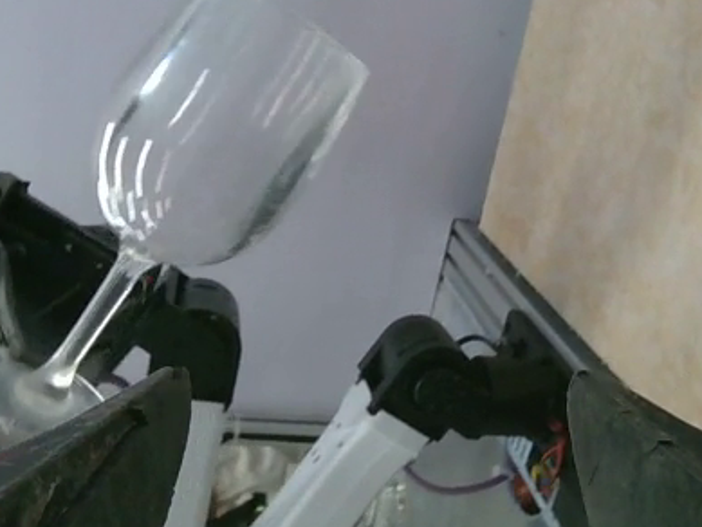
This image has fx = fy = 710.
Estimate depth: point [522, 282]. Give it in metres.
Approximately 0.633 metres.
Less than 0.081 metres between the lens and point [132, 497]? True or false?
false
